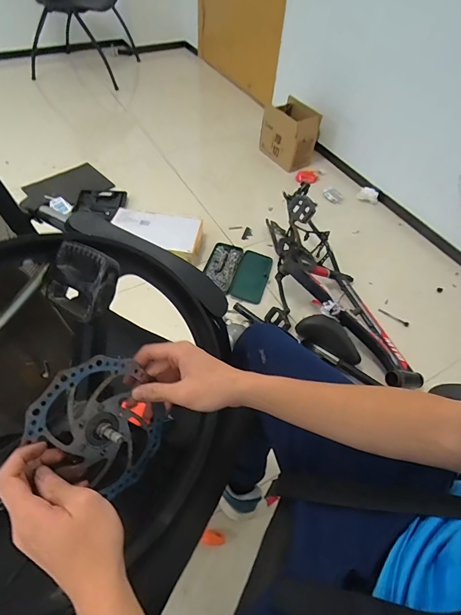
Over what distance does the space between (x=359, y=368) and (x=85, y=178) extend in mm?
1436

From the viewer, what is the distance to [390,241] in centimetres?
159.9

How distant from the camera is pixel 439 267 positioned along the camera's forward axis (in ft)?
5.02

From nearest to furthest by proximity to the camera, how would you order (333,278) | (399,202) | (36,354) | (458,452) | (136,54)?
(458,452) → (36,354) → (333,278) → (399,202) → (136,54)

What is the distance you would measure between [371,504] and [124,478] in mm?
294

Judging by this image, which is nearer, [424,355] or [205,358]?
[205,358]

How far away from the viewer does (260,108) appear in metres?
2.10

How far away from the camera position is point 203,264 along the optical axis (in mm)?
1418

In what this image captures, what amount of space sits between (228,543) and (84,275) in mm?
773

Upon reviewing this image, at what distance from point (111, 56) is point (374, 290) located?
2.27m

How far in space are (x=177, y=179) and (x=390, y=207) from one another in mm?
1019

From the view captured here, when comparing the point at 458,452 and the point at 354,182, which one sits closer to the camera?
the point at 458,452

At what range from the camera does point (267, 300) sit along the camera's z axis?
4.467 ft

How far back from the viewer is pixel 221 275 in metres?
1.39

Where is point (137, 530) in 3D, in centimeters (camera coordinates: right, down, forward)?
(-11.9, 28.6, 46.1)

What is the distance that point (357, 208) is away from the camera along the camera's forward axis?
5.599ft

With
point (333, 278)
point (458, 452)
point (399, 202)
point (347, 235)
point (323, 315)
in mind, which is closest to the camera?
point (458, 452)

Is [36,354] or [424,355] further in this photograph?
[424,355]

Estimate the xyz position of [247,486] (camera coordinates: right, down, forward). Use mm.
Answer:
(40, 416, 840)

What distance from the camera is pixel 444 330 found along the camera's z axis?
1.34 meters

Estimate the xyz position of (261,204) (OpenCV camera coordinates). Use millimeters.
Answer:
(145, -473, 1656)

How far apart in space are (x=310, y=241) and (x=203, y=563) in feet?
3.87

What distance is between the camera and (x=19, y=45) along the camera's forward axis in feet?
6.65
